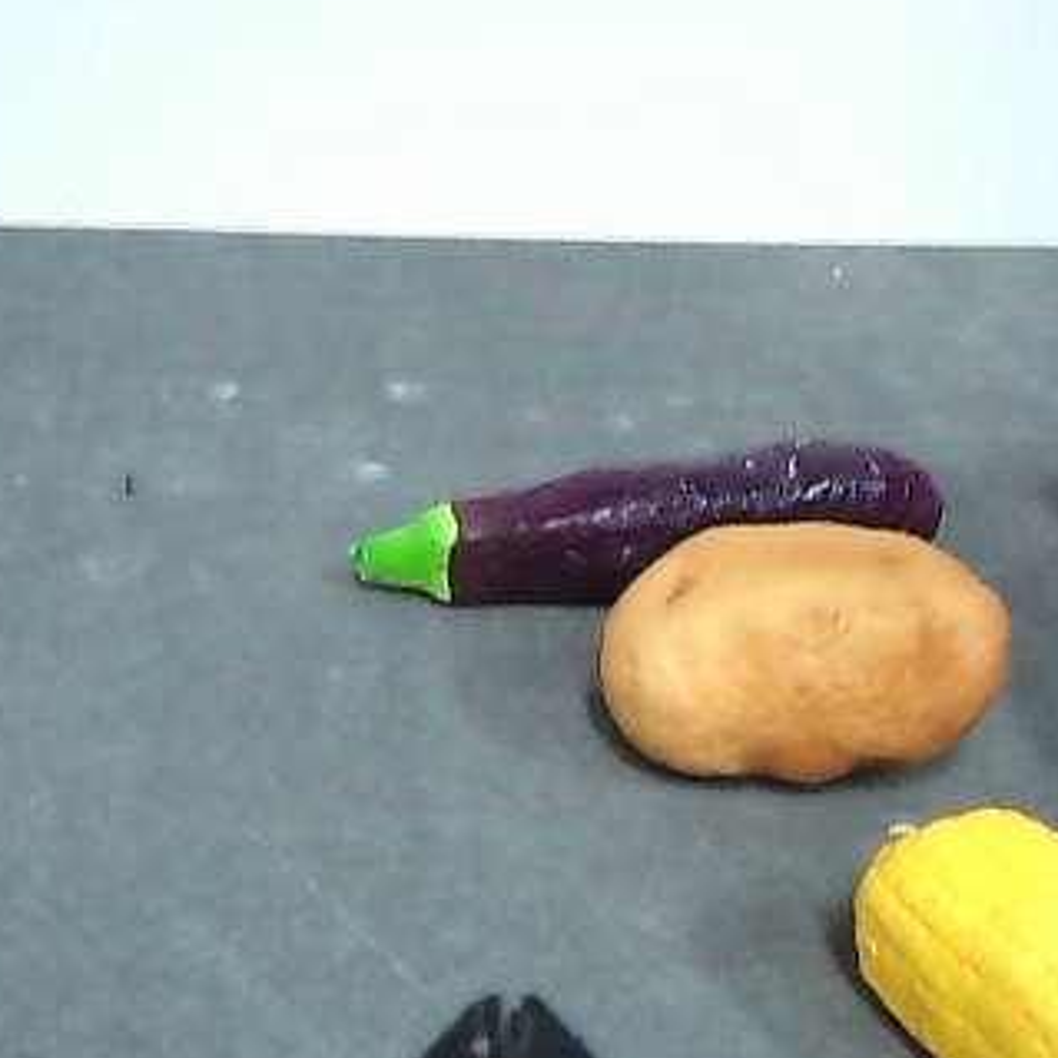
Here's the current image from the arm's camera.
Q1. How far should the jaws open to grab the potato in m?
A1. 0.059 m.

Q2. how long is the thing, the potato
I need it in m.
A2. 0.092 m.

